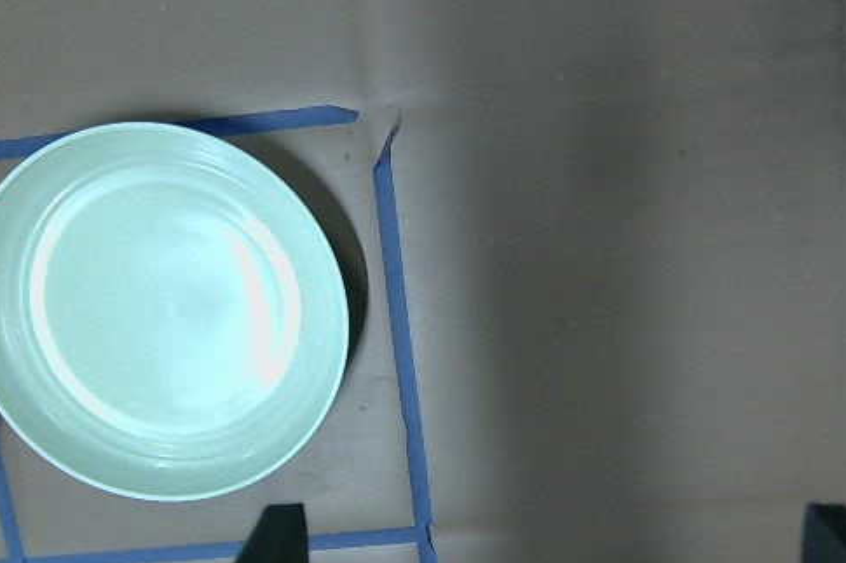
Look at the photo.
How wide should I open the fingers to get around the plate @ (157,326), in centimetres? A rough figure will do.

20 cm

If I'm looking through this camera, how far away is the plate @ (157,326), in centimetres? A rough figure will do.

43 cm

